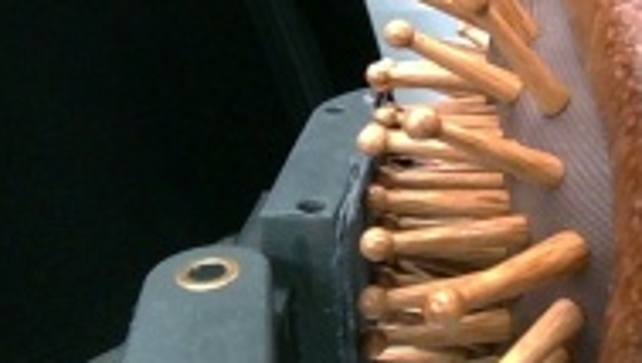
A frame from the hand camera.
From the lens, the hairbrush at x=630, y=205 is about 6 centimeters away.
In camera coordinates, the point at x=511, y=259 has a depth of 8 centimeters.
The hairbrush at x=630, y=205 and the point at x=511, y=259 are 2 centimeters apart.
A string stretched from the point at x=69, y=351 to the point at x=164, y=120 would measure 46 centimeters.
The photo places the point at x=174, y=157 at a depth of 157 centimeters.
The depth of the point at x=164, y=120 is 154 centimeters.
